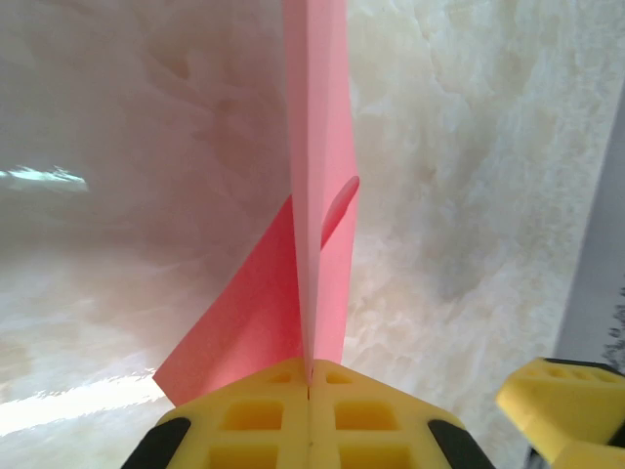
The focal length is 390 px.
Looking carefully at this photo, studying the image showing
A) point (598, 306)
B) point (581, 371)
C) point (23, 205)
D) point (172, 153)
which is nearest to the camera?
point (23, 205)

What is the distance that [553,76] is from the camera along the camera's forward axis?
311 millimetres

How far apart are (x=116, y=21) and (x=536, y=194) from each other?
351 mm

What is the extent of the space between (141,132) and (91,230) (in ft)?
0.11

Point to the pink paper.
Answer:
(317, 195)

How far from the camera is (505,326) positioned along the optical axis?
1.184 feet

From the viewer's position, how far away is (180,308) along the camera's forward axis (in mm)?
136

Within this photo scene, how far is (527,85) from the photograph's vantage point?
0.927ft

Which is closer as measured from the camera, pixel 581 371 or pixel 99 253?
pixel 99 253

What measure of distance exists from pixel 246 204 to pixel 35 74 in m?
0.07

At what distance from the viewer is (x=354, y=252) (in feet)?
0.63

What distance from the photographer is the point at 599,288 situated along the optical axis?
0.55 metres

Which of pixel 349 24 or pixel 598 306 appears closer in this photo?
pixel 349 24

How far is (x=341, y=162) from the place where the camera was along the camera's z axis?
0.17 meters

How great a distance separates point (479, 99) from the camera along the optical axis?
0.788ft

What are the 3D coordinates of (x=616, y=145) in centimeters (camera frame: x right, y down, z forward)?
(40.1, -12.0, 49.0)

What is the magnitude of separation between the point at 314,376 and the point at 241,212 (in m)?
0.08

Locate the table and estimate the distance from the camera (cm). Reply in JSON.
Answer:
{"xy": [469, 195], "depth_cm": 25.9}

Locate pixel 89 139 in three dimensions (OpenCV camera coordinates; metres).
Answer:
(-0.060, -0.027, 0.106)
